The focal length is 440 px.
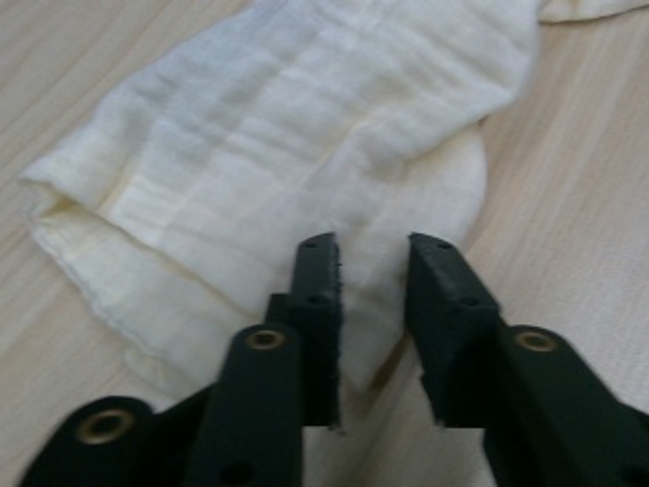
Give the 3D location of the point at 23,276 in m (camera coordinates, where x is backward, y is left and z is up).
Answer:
(-0.130, 0.088, -0.010)

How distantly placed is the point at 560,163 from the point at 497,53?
0.036 m

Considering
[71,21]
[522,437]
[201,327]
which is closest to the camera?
[522,437]

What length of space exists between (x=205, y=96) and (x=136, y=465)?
92mm

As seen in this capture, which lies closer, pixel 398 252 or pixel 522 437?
pixel 522 437

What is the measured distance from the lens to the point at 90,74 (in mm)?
159

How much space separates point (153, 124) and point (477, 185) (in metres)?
0.087

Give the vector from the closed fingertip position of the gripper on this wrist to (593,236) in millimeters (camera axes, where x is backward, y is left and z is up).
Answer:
(-3, -60, 9)

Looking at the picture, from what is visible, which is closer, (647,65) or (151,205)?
(151,205)

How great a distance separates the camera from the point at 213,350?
0.096 metres

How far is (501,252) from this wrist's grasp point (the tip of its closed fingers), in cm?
3.6

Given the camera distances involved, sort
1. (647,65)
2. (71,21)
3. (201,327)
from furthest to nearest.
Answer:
(71,21), (647,65), (201,327)

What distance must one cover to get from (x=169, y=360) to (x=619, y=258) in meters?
0.114

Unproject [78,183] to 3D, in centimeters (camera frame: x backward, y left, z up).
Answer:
(-11.6, 6.5, 1.6)

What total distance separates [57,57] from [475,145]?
0.504 ft

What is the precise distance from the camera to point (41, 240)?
0.123m

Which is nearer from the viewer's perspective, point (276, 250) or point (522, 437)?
point (522, 437)

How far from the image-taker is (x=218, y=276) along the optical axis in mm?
101

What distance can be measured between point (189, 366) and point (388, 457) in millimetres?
50

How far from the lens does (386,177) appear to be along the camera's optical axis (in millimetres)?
109

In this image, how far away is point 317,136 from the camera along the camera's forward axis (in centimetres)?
11.2

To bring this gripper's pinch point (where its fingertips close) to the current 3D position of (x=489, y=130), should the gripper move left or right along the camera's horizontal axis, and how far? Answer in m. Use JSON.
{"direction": "right", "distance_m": 0.034}

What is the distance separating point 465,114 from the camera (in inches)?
4.46

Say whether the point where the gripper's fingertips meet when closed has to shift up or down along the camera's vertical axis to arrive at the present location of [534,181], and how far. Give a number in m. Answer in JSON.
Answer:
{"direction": "up", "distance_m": 0.025}

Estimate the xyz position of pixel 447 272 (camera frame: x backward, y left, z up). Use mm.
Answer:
(-81, -23, -5)

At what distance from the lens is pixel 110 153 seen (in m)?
0.120

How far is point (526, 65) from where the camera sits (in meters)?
0.124
